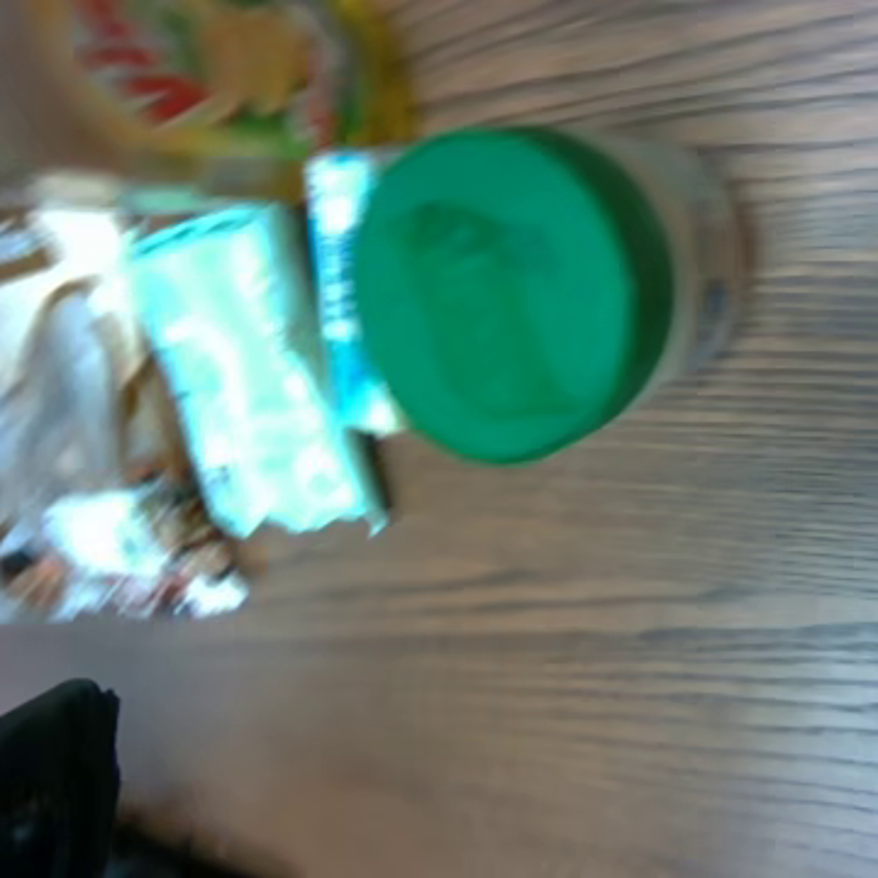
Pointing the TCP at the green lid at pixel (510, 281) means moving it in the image up.
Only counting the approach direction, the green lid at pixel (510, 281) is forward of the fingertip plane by eight centimetres.
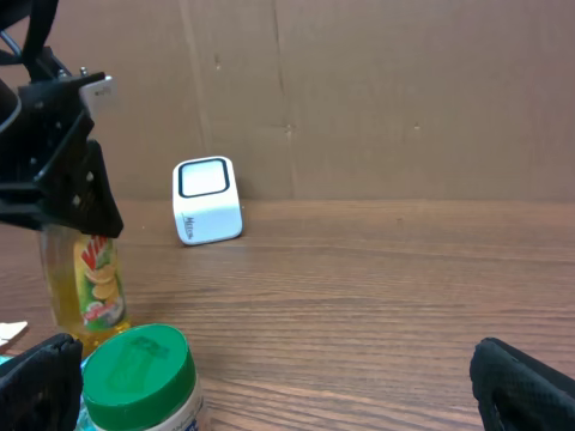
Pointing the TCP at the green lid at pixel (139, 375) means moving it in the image down.
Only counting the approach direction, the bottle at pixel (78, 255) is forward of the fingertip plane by seventeen centimetres.
